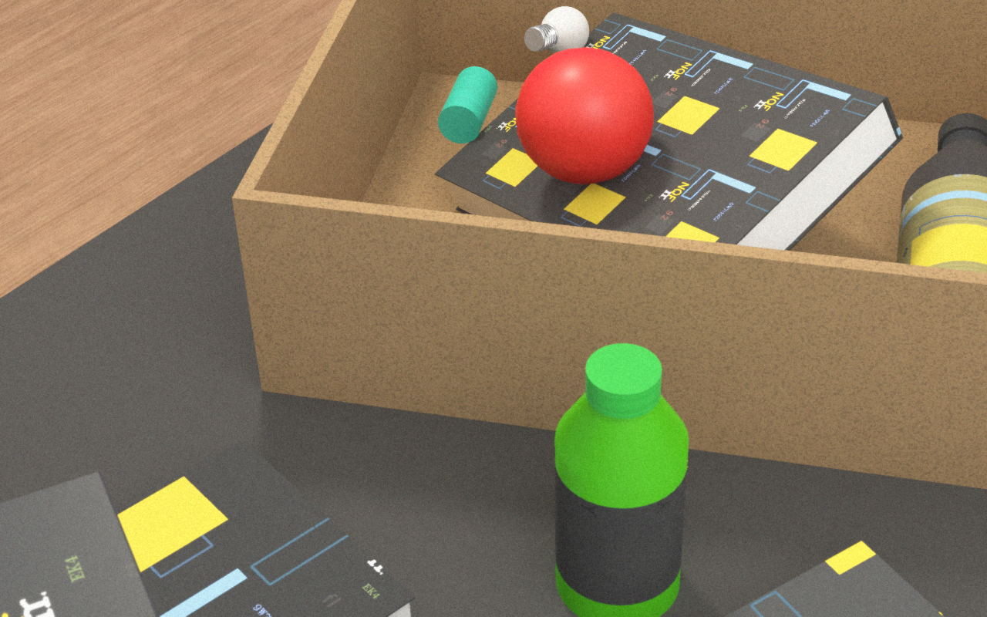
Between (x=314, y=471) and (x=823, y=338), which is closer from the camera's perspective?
(x=823, y=338)

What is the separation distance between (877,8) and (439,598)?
442mm

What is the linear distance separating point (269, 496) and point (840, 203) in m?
0.38

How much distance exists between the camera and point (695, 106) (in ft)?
2.93

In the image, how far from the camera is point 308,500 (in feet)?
2.53

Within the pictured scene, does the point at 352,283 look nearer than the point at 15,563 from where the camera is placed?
No

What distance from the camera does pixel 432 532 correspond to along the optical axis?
791 millimetres

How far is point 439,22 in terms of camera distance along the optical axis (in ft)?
3.46

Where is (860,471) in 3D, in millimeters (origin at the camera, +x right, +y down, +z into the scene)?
(172, 76, 813)

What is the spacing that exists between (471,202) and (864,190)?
222 millimetres

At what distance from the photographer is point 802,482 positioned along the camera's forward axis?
0.81 meters

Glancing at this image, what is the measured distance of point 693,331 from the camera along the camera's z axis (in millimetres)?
780

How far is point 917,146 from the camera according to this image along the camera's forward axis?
1005 millimetres

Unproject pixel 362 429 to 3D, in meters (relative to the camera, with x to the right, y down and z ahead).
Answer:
(-0.064, 0.059, 0.844)

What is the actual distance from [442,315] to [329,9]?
1680 millimetres

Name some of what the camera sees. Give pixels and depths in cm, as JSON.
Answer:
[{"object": "bulb", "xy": [558, 31], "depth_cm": 95.5}, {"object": "bottle", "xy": [620, 490], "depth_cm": 69.1}]

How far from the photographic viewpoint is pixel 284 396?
86.3 cm

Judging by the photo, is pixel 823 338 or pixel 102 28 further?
pixel 102 28
